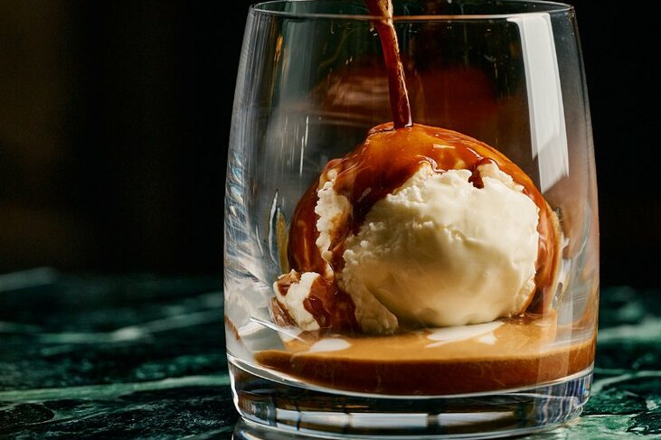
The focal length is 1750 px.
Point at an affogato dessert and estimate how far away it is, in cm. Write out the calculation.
Position in the image: (420, 272)
Opposite edges: (282, 275), (556, 275)
Apparent span = 556 - 282 = 274 px
Actual span ≈ 5.9 cm
Depth = focal length * actual span / apparent span = 1750 * 5.9 / 274 = 37.7 cm
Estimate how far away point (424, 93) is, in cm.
39.7
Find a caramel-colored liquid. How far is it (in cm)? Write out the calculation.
Position in the image: (436, 361)
Opposite edges: (265, 367), (593, 353)
Apparent span = sqrt((593 - 265)^2 + (367 - 353)^2) = 328 px
Actual span ≈ 7.0 cm
Depth = focal length * actual span / apparent span = 1750 * 7.0 / 328 = 37.3 cm
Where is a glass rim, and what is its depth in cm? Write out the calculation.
Position in the image: (414, 17)
Opposite edges: (249, 9), (571, 6)
Apparent span = sqrt((571 - 249)^2 + (9 - 6)^2) = 322 px
Actual span ≈ 7.5 cm
Depth = focal length * actual span / apparent span = 1750 * 7.5 / 322 = 40.8 cm
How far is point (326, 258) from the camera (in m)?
0.385
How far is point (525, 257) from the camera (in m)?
0.381
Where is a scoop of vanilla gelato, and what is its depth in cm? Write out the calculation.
Position in the image: (439, 250)
Opposite edges: (321, 252), (538, 234)
Apparent span = sqrt((538 - 321)^2 + (252 - 234)^2) = 218 px
Actual span ≈ 4.7 cm
Depth = focal length * actual span / apparent span = 1750 * 4.7 / 218 = 37.7 cm
